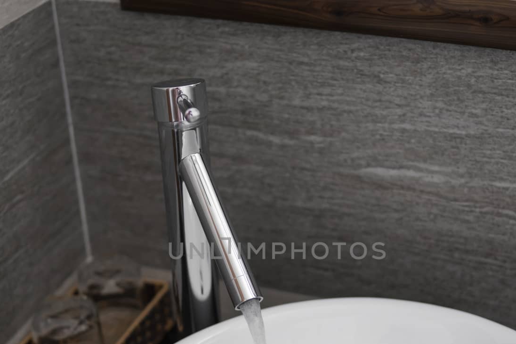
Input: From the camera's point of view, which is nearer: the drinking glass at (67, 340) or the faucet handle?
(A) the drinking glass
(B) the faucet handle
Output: (B)
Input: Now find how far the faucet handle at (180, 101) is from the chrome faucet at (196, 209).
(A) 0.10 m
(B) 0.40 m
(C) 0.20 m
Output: (A)
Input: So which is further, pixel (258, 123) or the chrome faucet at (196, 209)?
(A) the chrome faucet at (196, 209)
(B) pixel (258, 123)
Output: (B)
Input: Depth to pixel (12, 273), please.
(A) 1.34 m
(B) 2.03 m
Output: (A)
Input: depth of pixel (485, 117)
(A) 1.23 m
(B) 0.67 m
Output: (A)
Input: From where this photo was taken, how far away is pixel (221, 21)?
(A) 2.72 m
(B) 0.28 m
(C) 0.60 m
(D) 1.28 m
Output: (D)
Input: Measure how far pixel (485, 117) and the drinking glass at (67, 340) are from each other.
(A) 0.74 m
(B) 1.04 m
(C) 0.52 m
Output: (C)
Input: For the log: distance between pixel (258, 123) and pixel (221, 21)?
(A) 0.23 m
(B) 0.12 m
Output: (B)
